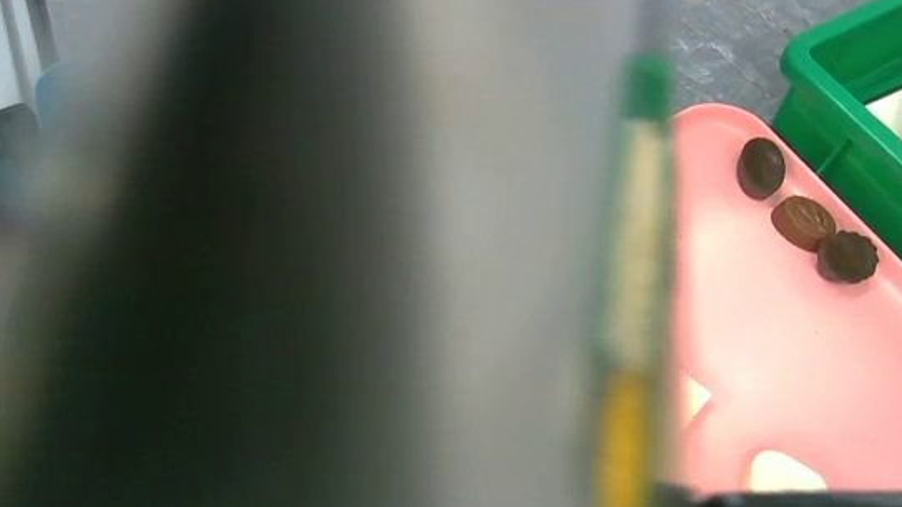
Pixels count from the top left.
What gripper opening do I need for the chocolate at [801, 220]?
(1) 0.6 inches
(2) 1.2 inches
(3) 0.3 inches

(2) 1.2 inches

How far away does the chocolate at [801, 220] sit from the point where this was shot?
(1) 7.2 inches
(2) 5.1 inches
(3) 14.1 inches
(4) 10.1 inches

(3) 14.1 inches

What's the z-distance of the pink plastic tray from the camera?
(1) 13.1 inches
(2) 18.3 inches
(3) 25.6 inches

(1) 13.1 inches

